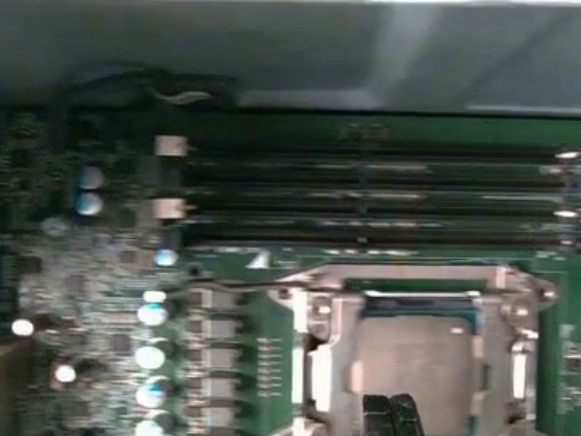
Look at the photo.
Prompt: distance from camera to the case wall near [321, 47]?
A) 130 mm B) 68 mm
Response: A)

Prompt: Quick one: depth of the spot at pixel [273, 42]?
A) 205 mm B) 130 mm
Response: B)

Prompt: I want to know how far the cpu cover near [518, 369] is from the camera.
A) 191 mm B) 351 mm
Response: A)

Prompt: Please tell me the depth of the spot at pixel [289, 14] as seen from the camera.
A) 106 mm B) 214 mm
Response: A)

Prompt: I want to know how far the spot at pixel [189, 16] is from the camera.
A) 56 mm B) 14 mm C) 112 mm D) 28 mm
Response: C)

